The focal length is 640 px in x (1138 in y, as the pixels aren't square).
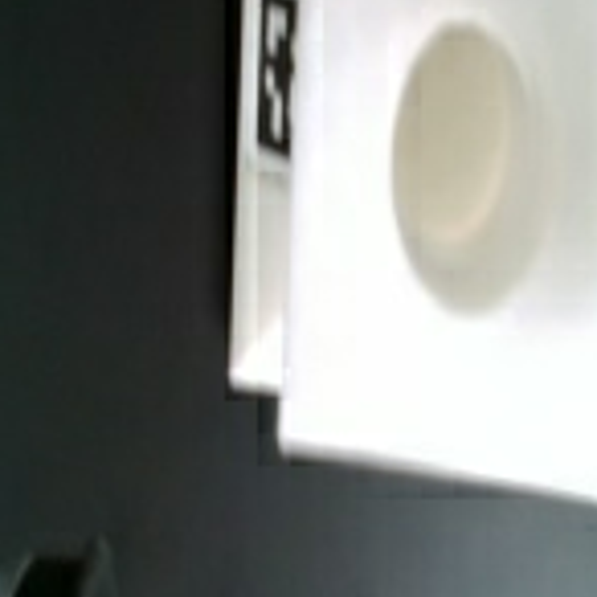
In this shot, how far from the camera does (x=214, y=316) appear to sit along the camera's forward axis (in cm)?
17.0

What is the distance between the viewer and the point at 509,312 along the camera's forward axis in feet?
0.33

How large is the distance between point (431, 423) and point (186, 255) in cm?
8.3

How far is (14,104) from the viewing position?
165 millimetres

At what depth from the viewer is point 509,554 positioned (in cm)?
17.5

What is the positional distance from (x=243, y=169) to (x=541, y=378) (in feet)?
0.26

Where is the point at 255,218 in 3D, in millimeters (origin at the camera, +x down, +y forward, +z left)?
(-11, 158, 10)

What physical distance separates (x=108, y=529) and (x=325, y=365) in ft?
0.32

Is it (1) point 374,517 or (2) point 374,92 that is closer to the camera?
(2) point 374,92

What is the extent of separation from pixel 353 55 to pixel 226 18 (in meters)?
0.07

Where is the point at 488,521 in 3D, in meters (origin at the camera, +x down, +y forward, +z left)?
(0.034, 0.174, -0.052)

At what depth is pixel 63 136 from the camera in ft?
0.54

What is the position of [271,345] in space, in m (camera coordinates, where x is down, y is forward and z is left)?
(0.007, 0.162, 0.007)

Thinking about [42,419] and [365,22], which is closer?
[365,22]

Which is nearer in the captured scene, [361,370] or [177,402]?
[361,370]

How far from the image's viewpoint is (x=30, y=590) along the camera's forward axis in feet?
0.26

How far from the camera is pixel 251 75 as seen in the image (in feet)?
0.51

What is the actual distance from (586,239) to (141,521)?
0.12m

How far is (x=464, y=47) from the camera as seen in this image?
113mm

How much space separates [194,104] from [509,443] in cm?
9.3

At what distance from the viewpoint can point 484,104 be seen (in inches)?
4.53
